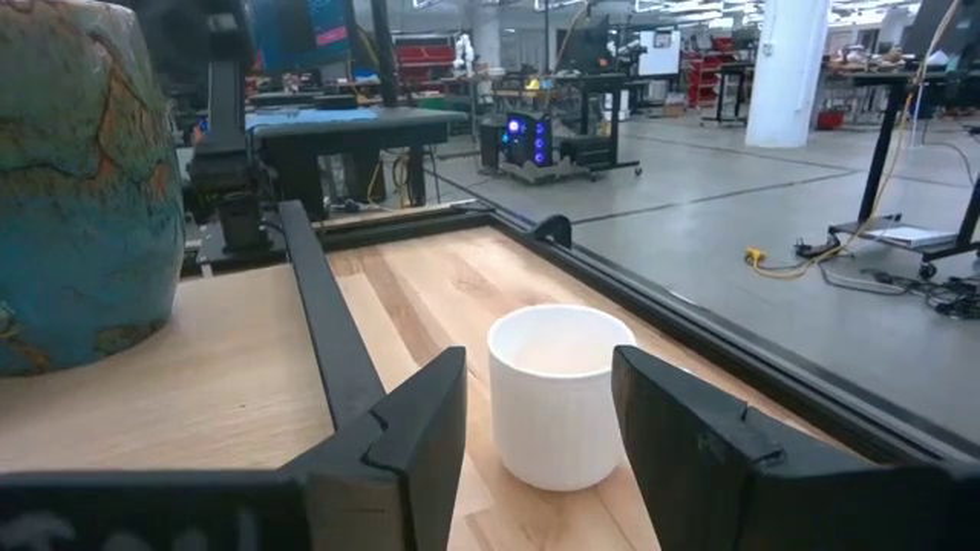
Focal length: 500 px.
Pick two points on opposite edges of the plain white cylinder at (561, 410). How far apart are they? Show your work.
Actual size ~ 11.6 cm
Opposite edges: (561, 305), (561, 490)
Size in pixels = 490 - 305 = 185 px
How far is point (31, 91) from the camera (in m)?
0.140
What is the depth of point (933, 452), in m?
0.301
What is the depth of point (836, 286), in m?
2.641
